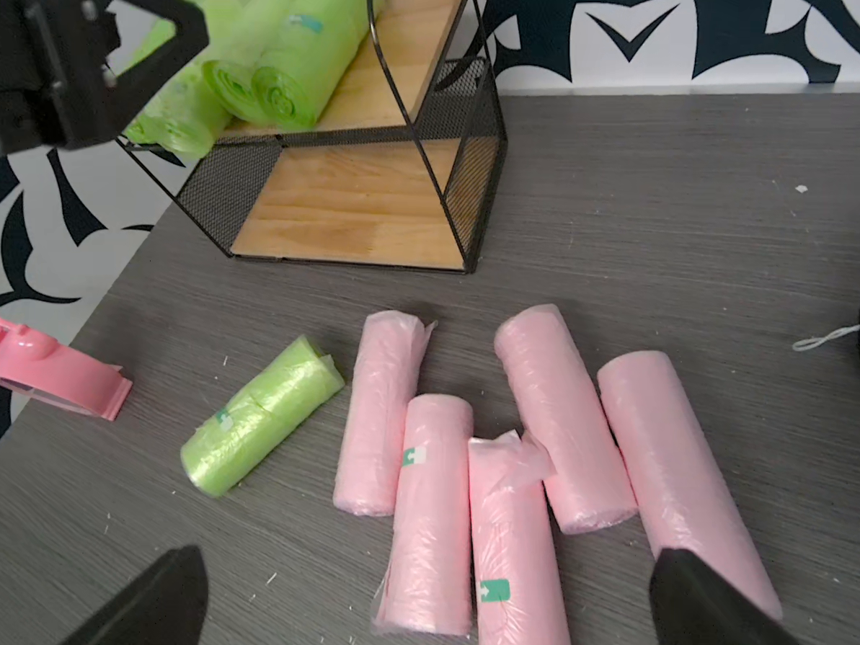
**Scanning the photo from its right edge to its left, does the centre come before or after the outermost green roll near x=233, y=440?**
before

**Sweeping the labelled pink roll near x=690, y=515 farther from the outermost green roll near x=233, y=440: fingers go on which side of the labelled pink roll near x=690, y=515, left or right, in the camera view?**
left

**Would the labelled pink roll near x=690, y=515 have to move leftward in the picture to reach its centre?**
yes

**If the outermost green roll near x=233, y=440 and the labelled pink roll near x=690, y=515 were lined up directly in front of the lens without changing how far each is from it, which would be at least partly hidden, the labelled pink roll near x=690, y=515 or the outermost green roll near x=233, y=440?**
the outermost green roll

